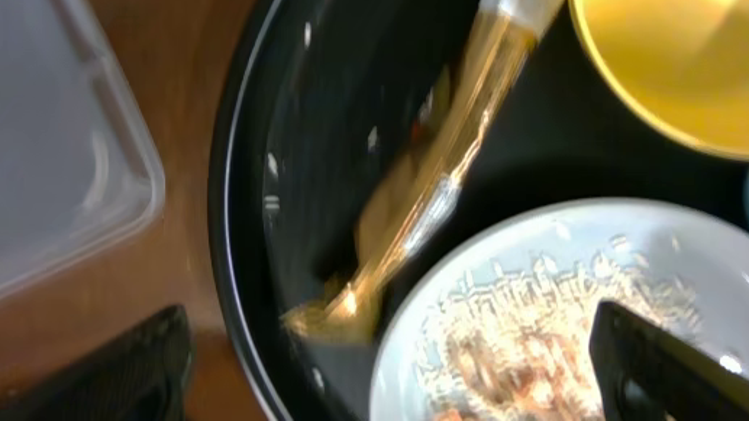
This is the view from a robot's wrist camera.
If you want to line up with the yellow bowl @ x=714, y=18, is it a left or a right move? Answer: right
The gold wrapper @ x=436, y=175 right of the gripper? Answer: Yep
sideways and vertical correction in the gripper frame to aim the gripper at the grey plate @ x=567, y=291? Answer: Right: 0.071 meters / down: 0.061 meters
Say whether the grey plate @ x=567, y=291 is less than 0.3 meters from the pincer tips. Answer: Yep
